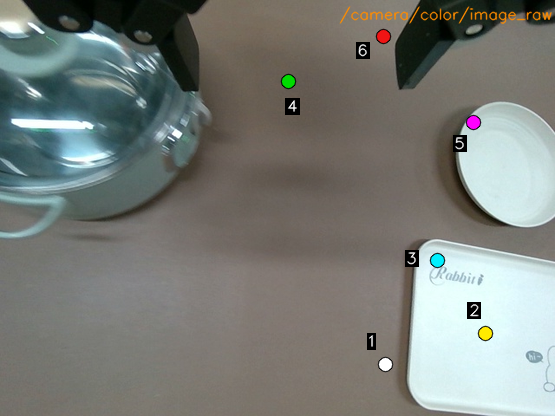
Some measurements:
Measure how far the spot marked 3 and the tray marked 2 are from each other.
about 4.8 inches

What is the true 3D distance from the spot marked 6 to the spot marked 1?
about 19.3 inches

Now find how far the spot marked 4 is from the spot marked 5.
about 11.7 inches

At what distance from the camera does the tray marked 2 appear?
about 18.5 inches

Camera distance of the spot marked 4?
about 19.0 inches

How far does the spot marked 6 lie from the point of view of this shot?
about 21.1 inches

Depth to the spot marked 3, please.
about 18.8 inches

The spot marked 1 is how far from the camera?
about 17.2 inches

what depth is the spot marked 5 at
about 20.5 inches

